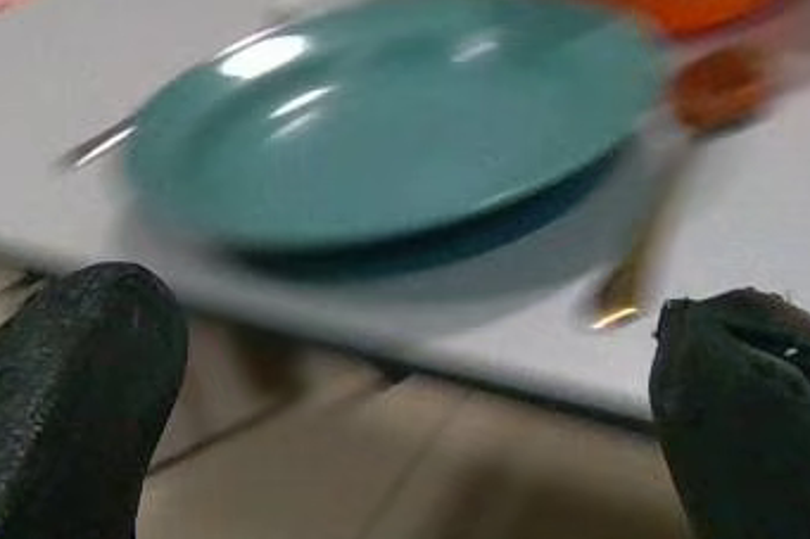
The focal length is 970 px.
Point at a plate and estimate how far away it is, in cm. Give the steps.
Pixel: (393, 119)
Opposite edges: (128, 177), (664, 58)
Apparent span = sqrt((664 - 128)**2 + (177 - 58)**2) = 549 px
True span ~ 23.5 cm
Depth = focal length * true span / apparent span = 970 * 23.5 / 549 = 41.5 cm
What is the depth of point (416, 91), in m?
0.467
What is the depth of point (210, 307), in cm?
38.5
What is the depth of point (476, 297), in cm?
35.3
